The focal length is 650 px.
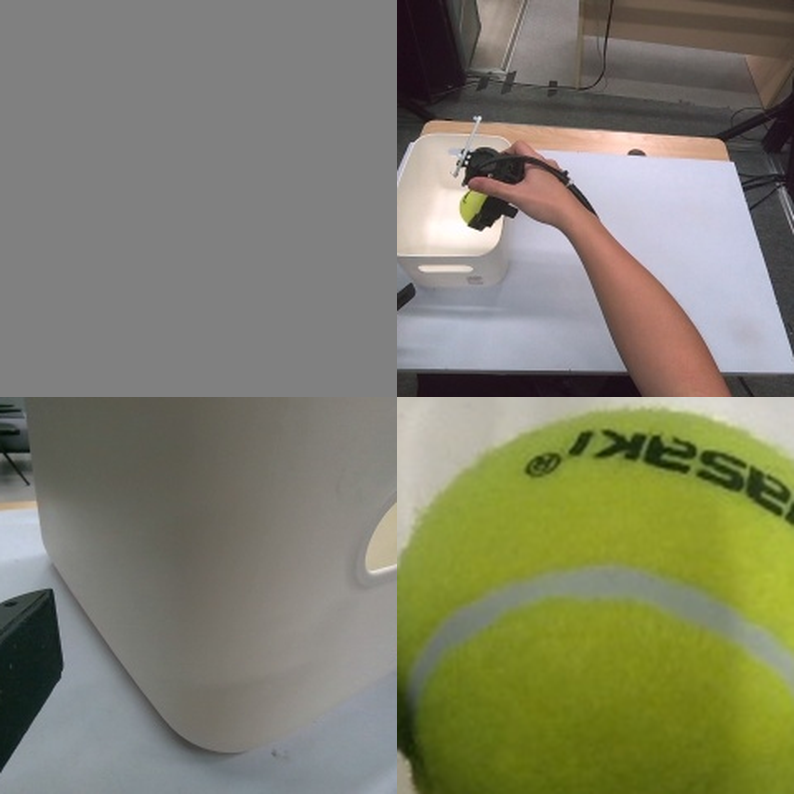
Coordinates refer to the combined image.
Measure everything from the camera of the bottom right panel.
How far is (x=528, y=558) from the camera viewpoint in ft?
0.236

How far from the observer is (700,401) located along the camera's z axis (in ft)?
0.834

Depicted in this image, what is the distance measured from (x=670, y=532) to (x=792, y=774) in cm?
3.1

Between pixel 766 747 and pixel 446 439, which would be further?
pixel 446 439

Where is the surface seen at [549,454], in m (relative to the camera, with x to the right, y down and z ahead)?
(-0.006, -0.017, 0.080)

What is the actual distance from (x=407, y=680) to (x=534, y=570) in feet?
0.073

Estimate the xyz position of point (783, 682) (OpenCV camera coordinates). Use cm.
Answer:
(2.1, 1.0, 7.2)

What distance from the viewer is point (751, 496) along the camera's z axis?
7.6 centimetres

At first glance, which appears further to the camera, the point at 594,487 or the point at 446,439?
the point at 446,439

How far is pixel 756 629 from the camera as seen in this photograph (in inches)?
2.79

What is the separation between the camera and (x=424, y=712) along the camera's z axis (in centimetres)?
7.6

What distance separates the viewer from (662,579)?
7.0cm

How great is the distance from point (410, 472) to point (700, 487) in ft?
0.640

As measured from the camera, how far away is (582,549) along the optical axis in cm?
7.1

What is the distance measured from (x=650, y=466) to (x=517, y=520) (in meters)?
0.017

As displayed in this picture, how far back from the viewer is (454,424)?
0.250 meters

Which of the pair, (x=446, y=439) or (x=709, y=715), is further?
(x=446, y=439)
